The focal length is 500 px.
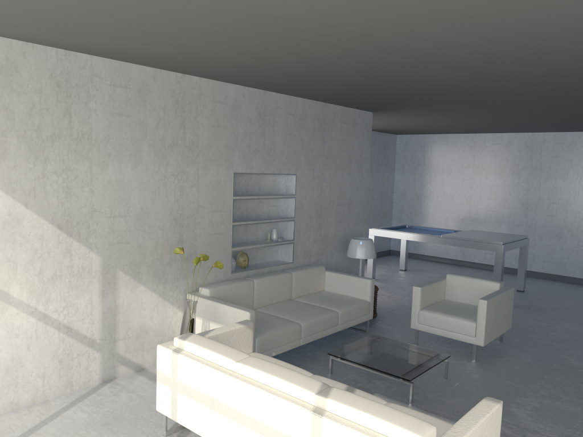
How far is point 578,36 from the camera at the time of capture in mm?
2723

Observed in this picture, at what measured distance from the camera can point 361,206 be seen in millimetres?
6591

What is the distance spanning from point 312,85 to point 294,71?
673mm

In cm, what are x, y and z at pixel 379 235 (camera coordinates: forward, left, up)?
(798, -139, -27)

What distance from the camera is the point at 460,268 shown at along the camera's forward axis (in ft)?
30.8

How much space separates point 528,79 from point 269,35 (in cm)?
226

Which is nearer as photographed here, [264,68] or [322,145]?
[264,68]

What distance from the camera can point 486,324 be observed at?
4.67 metres

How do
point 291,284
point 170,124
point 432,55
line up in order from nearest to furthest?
point 432,55 → point 170,124 → point 291,284

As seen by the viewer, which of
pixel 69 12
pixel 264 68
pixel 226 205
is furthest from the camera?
pixel 226 205

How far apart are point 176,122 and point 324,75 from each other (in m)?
1.30

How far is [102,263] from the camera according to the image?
3.89m

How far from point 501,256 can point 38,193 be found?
5.66 metres

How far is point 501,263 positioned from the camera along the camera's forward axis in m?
6.77

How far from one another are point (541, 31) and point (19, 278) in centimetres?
354

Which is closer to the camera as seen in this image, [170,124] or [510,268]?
[170,124]

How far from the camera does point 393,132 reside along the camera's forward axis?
9727 millimetres

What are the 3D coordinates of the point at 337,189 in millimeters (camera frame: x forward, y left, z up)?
(6141, -557, 350)

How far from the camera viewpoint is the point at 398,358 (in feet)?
13.8

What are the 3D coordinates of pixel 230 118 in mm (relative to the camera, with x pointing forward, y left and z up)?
(4742, 569, 938)

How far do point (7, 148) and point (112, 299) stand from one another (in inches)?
53.7

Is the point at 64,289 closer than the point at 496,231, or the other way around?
the point at 64,289

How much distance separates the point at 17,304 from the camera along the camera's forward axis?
3445mm
